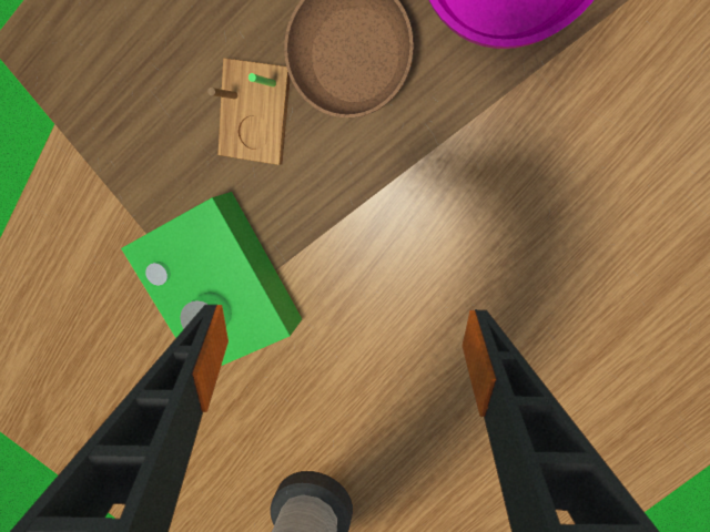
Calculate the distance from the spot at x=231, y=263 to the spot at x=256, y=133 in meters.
approximately 0.12 m
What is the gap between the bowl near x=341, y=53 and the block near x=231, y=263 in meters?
approximately 0.12 m
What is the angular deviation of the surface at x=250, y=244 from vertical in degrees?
approximately 0 deg
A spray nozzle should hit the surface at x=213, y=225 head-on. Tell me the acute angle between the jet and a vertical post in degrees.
approximately 0 deg
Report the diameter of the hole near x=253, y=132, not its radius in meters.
approximately 0.03 m
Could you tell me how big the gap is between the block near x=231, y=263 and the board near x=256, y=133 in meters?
approximately 0.03 m
